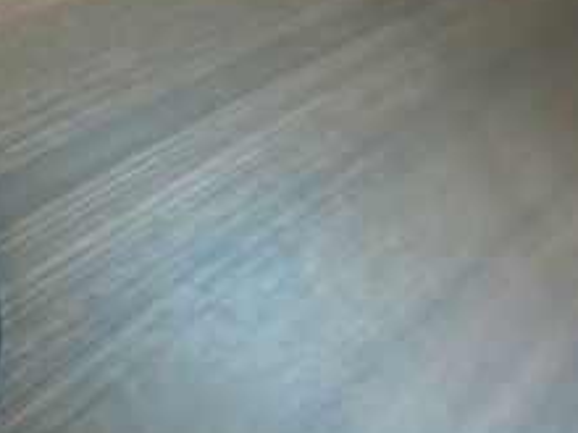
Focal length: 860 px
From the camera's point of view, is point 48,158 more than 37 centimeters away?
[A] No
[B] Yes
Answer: [A] No
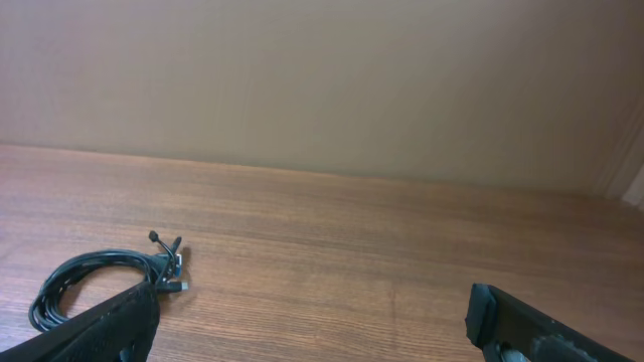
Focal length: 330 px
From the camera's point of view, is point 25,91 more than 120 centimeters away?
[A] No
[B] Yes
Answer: [A] No
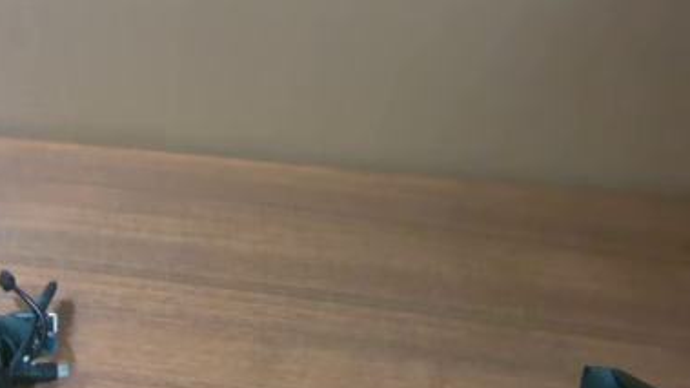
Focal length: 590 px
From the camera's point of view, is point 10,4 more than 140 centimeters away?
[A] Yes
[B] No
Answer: [B] No
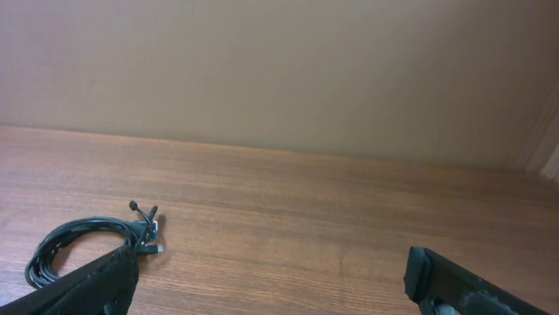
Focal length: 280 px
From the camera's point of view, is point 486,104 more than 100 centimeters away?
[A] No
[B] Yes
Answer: [A] No
